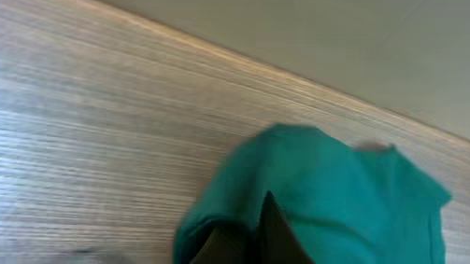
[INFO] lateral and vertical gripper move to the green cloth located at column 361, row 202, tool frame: 11.9 cm to the right, then 18.6 cm down
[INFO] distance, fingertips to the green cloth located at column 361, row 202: 28.7 cm
